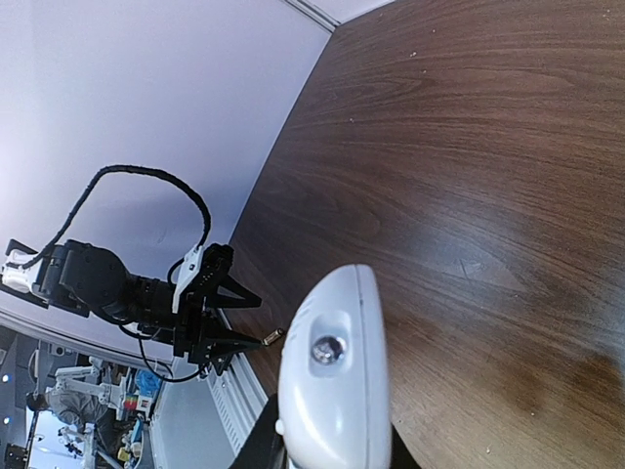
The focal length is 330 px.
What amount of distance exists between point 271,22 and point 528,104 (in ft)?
2.17

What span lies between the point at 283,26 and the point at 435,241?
684 mm

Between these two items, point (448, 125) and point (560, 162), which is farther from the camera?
point (448, 125)

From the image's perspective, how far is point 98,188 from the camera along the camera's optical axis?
2.015 feet

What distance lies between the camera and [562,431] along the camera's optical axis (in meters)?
0.15

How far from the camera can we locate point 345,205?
428 mm

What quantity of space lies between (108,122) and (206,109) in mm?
223

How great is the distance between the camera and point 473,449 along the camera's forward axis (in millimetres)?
190

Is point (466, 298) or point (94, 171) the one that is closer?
point (466, 298)

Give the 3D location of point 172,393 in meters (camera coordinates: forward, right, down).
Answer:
(0.737, -0.377, 0.418)

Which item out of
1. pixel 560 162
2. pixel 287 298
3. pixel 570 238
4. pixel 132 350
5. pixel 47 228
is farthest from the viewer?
pixel 132 350

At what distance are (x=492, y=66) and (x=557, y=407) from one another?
1.071 feet

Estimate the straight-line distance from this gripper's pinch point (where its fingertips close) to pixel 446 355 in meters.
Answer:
0.19

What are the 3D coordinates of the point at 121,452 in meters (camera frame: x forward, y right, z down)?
(1.385, -1.131, 1.272)

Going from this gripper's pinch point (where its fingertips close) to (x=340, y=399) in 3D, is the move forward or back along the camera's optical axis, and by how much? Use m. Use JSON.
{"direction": "back", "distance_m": 0.046}

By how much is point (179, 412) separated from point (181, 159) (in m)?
0.59

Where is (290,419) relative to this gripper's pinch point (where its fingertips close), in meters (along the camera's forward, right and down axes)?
(-0.043, -0.006, -0.024)

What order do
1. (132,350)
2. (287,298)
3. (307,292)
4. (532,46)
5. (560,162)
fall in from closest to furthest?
(560,162), (532,46), (307,292), (287,298), (132,350)

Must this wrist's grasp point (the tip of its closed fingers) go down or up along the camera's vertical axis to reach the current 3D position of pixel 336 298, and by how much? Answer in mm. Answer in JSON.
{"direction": "up", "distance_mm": 43}

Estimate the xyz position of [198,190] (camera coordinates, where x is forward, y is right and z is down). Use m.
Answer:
(0.716, -0.269, -0.096)

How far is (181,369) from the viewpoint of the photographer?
2.392ft

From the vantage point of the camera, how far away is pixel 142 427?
1433 millimetres

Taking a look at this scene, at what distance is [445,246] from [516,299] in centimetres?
8.6

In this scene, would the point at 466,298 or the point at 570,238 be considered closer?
the point at 570,238

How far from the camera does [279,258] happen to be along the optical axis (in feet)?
1.70

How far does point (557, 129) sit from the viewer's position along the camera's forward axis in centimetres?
21.9

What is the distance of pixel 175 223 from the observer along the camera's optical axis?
71.3cm
